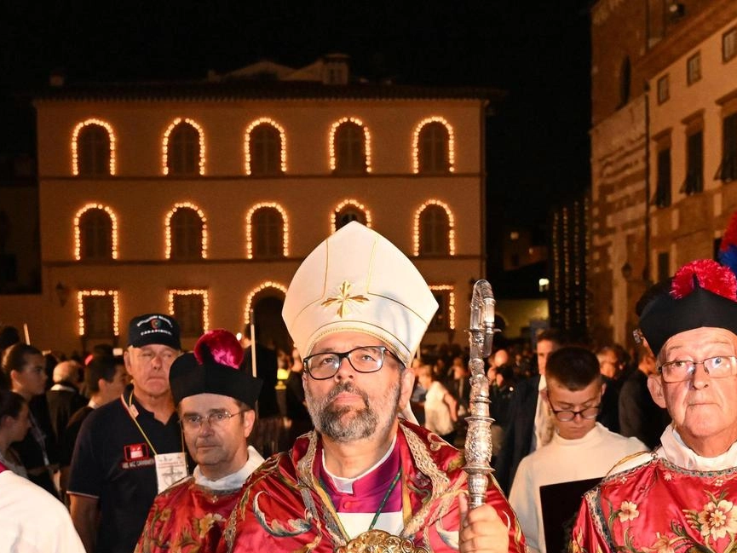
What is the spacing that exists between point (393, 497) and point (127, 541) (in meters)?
2.51

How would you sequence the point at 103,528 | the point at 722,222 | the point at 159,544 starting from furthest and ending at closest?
the point at 722,222, the point at 103,528, the point at 159,544

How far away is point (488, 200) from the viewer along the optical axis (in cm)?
6846

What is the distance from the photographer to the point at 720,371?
10.8ft

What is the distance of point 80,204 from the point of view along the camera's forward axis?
38592mm

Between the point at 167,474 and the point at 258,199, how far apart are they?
111 feet

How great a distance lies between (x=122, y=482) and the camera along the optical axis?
5777 millimetres

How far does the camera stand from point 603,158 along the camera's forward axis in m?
36.6

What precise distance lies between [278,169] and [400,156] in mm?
4582

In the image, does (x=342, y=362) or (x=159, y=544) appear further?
(x=159, y=544)

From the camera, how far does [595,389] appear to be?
566cm

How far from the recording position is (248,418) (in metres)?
4.60

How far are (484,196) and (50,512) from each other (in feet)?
122

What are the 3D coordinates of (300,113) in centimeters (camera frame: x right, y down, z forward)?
(-255, -609, 3926)

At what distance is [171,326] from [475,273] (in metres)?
33.0

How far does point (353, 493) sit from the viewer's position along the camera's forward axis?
139 inches

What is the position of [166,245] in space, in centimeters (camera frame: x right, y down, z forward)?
(-751, -114, 3892)

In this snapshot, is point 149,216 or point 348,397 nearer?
point 348,397

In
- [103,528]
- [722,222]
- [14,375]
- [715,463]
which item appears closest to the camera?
[715,463]

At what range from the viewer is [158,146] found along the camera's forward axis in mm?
38944

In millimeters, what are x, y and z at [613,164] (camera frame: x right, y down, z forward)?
(8174, -3749, 35244)

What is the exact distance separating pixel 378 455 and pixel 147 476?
2.62 m

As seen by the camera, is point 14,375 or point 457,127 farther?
point 457,127
